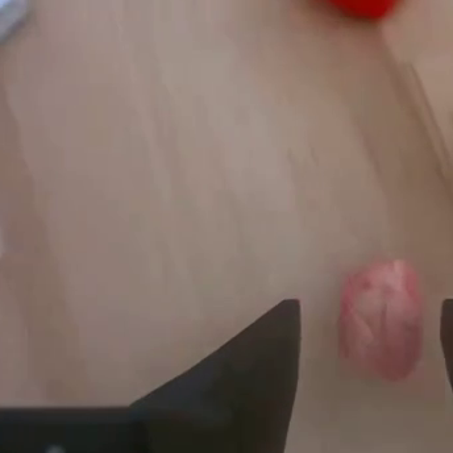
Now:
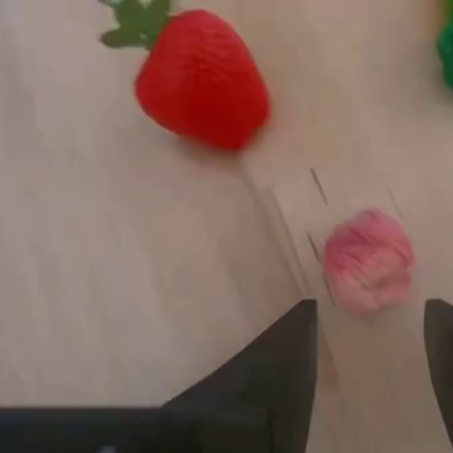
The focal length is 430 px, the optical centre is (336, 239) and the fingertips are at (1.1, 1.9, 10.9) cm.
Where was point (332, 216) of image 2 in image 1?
out of view
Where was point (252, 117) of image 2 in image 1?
out of view
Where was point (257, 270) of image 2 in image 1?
[395, 150]
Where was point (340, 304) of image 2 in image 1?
out of view
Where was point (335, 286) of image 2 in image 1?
out of view
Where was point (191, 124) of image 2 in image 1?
out of view
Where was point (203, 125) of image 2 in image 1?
out of view
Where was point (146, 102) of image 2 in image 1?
out of view
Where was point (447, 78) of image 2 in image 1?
out of view
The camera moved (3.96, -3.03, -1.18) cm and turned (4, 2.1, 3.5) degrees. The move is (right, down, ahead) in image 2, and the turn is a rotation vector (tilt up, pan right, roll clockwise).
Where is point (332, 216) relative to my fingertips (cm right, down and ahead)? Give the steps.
Same point in image 1: out of view, so can't triangulate
Depth by eye ≈ 15.2 cm
Right of the camera = (x − centre x) × depth / focal length = (332 − 336) × 15.2 / 430 = -0.1 cm
Down from the camera = (y − centre y) × depth / focal length = (216 − 239) × 15.2 / 430 = -0.8 cm
Offset = (right, down, depth) − fingertips = (-0.1, -0.8, 15.2) − (1.1, 1.9, 10.9) = (-1.2, -2.7, 4.3) cm
Between the fingers? no
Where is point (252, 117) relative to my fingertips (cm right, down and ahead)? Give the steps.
Same point in image 1: out of view, so can't triangulate
Depth by eye ≈ 14.8 cm
Right of the camera = (x − centre x) × depth / focal length = (252 − 336) × 14.8 / 430 = -2.9 cm
Down from the camera = (y − centre y) × depth / focal length = (117 − 239) × 14.8 / 430 = -4.2 cm
Offset = (right, down, depth) − fingertips = (-2.9, -4.2, 14.8) − (1.1, 1.9, 10.9) = (-4.0, -6.1, 3.9) cm
Between the fingers? no
